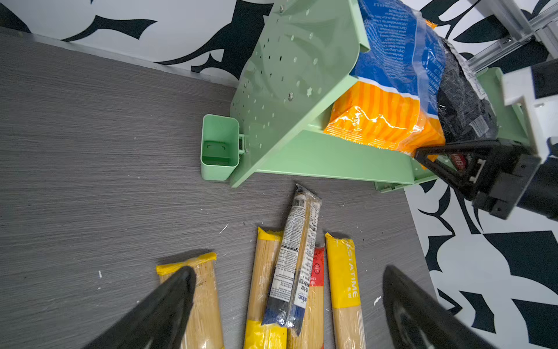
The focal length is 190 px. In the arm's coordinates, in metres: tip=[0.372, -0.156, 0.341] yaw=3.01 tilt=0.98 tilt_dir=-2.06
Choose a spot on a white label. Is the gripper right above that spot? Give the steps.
White label: at (283, 277)
Going straight down, the gripper lands at: (202, 267)
Gap right in the picture ≈ 0.146 m
Gap up in the picture ≈ -0.017 m
Picture right, in the arm's axes = (cos(yaw), sin(yaw)) = (cos(3.01), sin(3.01)) = (-0.991, 0.131)
Picture up, in the arm's axes = (-sin(yaw), cos(yaw)) = (-0.131, -0.991)
Move = gap right * picture right + gap up * picture up = 0.146 * (-0.991, 0.131) + (-0.017) * (-0.131, -0.991) = (-0.142, 0.036) m
Goal = tip + move = (0.372, -0.156) + (-0.142, 0.036) = (0.230, -0.120) m
Distance to move = sqrt((-0.142)^2 + 0.036^2) = 0.146 m
Lined up (within 0.02 m)? 0.146 >= 0.02, so no
